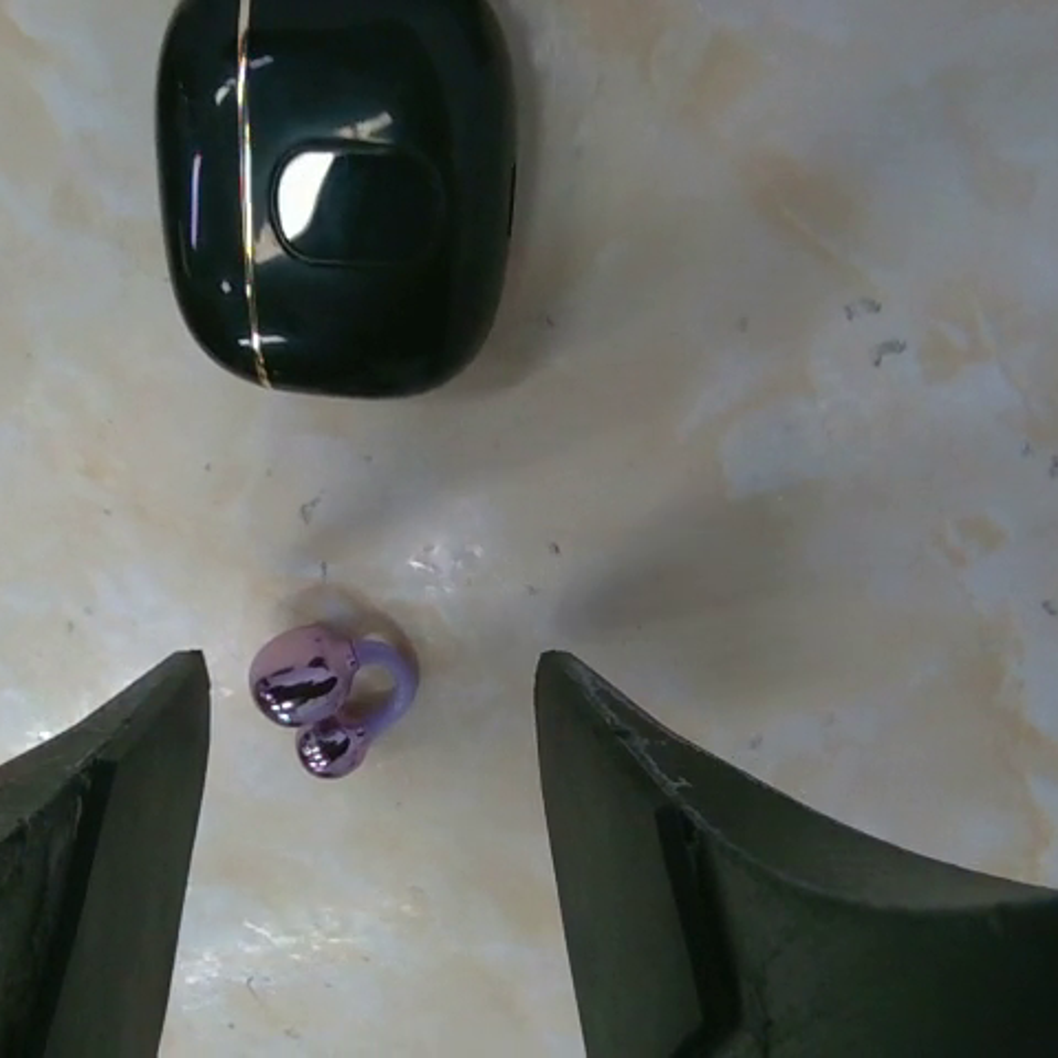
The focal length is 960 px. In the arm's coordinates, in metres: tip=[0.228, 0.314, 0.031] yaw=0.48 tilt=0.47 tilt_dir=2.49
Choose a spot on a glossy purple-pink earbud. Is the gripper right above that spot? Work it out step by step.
Glossy purple-pink earbud: at (303, 671)
Where the gripper would land: (394, 614)
Offset right in the image: about -0.012 m
Offset up in the image: about -0.006 m
Image right, in the arm's axes = (cos(yaw), sin(yaw)) = (cos(0.48), sin(0.48)) = (0.887, 0.462)
Image up, in the arm's axes = (-sin(yaw), cos(yaw)) = (-0.462, 0.887)
Move = offset right * image right + offset up * image up = -0.012 * (0.887, 0.462) + (-0.006) * (-0.462, 0.887) = (-0.008, -0.011) m
New position = tip + move = (0.228, 0.314) + (-0.008, -0.011) = (0.220, 0.303) m
Length of the move = sqrt((-0.008)^2 + (-0.011)^2) = 0.014 m
Lined up (within 0.02 m)? 0.014 < 0.02, so yes
